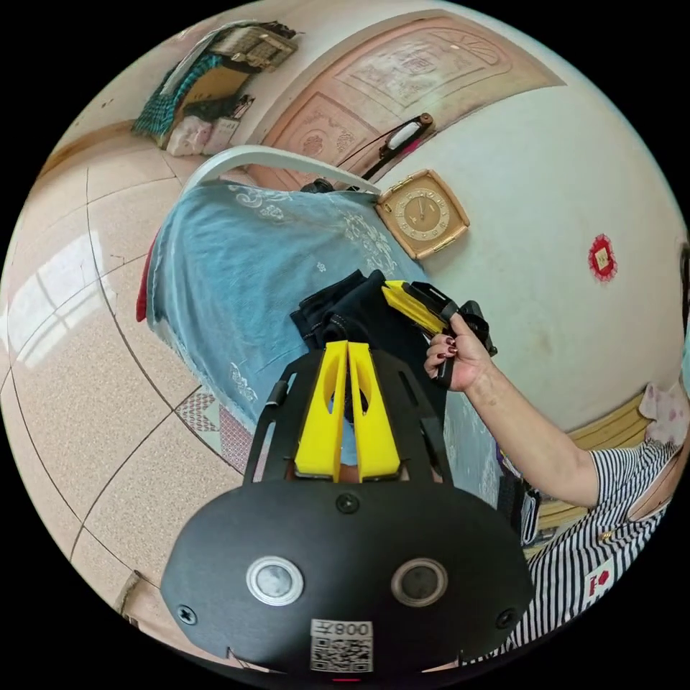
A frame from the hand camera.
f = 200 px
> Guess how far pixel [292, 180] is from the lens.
Approx. 138.2cm
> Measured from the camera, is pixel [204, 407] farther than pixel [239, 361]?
Yes
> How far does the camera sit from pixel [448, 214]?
Approx. 101.9cm
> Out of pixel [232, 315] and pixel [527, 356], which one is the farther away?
Pixel [527, 356]
